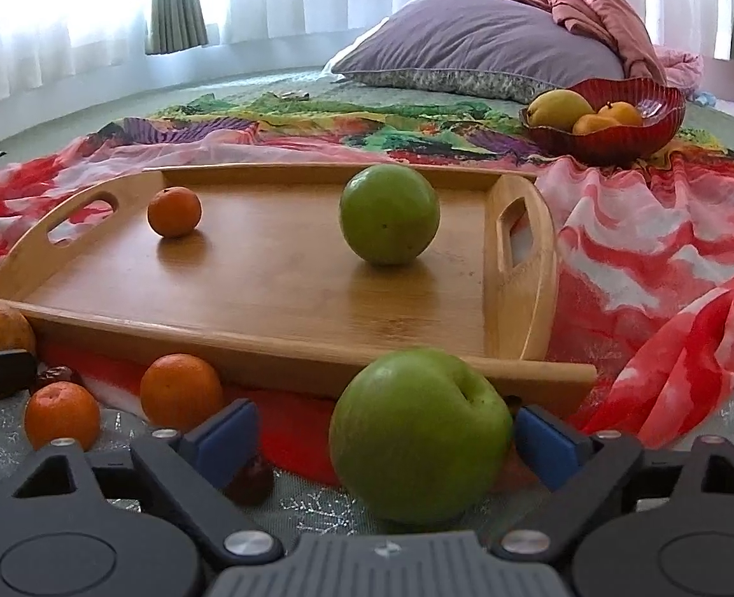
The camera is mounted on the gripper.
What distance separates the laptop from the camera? laptop not found
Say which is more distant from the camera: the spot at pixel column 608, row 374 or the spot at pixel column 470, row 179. the spot at pixel column 470, row 179
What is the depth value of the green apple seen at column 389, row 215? 9.7 in
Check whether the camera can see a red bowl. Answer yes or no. yes
